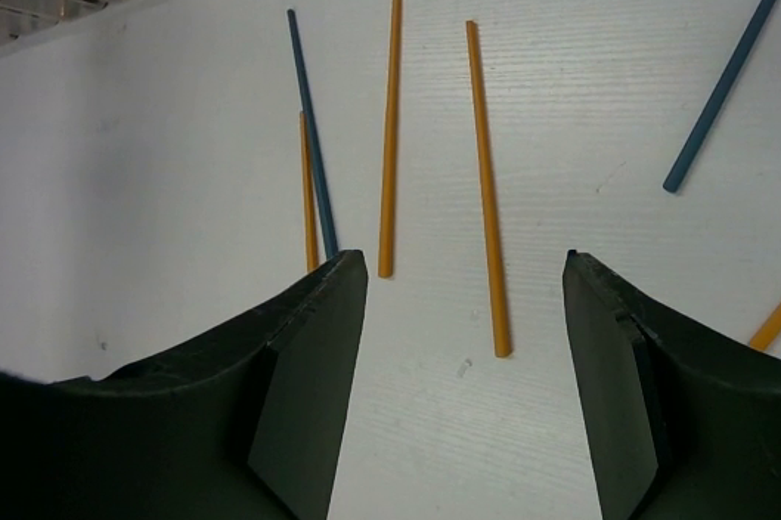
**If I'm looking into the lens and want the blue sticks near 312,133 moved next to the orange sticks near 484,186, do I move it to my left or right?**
left

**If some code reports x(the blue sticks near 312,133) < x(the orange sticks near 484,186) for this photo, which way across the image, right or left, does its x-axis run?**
right

